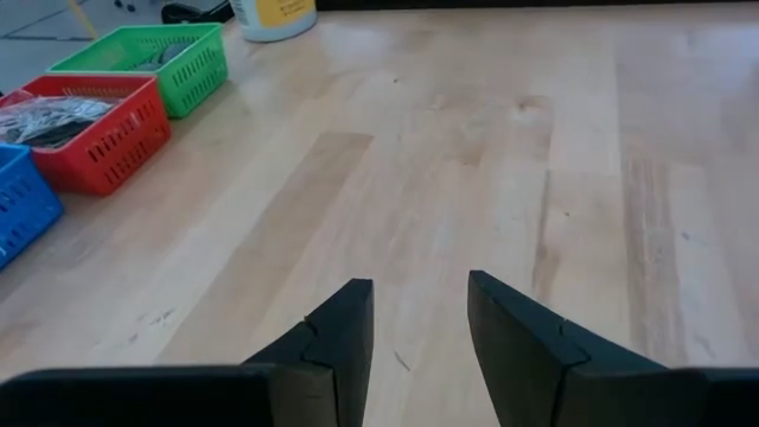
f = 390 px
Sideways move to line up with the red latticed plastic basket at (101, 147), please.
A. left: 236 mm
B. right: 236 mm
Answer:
A
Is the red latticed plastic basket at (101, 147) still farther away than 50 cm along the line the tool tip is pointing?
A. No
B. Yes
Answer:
A
